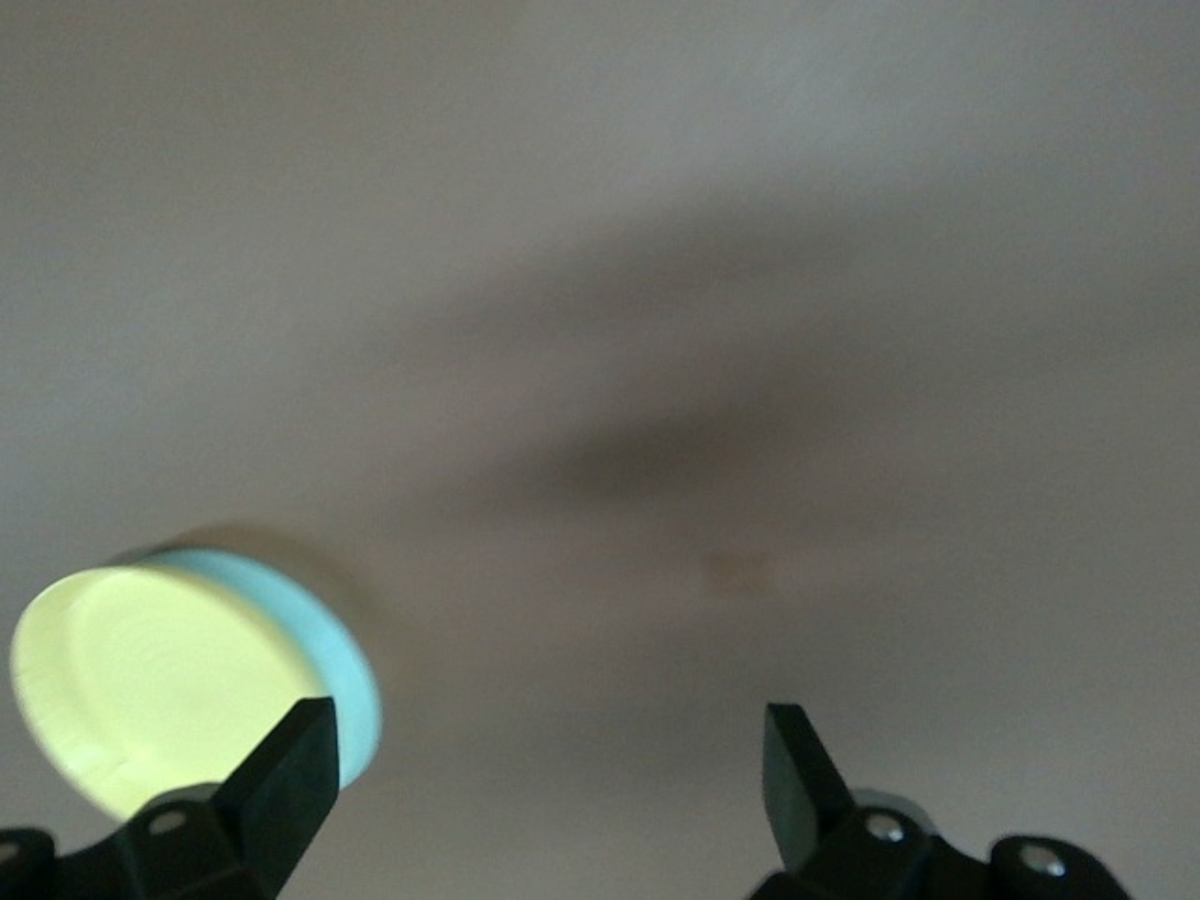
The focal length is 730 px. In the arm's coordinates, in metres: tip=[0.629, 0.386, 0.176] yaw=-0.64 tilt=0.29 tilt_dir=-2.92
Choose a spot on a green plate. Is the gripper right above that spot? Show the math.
Green plate: pixel (325, 629)
Where the gripper would land: (652, 455)
Gap right in the image ≈ -0.173 m
Gap up in the image ≈ -0.105 m
Image right, in the arm's axes = (cos(yaw), sin(yaw)) = (cos(-0.64), sin(-0.64)) = (0.802, -0.597)
Image up, in the arm's axes = (-sin(yaw), cos(yaw)) = (0.597, 0.802)
Move = gap right * image right + gap up * image up = -0.173 * (0.802, -0.597) + (-0.105) * (0.597, 0.802) = (-0.201, 0.019) m
Goal = tip + move = (0.629, 0.386) + (-0.201, 0.019) = (0.428, 0.405) m
Distance to move = sqrt((-0.201)^2 + 0.019^2) = 0.202 m
Lined up (within 0.02 m)? 0.202 >= 0.02, so no
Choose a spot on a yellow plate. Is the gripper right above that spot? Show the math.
Yellow plate: pixel (160, 687)
Where the gripper would land: (652, 455)
Gap right in the image ≈ -0.273 m
Gap up in the image ≈ -0.146 m
Image right, in the arm's axes = (cos(yaw), sin(yaw)) = (cos(-0.64), sin(-0.64)) = (0.802, -0.597)
Image up, in the arm's axes = (-sin(yaw), cos(yaw)) = (0.597, 0.802)
Move = gap right * image right + gap up * image up = -0.273 * (0.802, -0.597) + (-0.146) * (0.597, 0.802) = (-0.306, 0.046) m
Goal = tip + move = (0.629, 0.386) + (-0.306, 0.046) = (0.323, 0.432) m
Distance to move = sqrt((-0.306)^2 + 0.046^2) = 0.309 m
Lined up (within 0.02 m)? 0.309 >= 0.02, so no
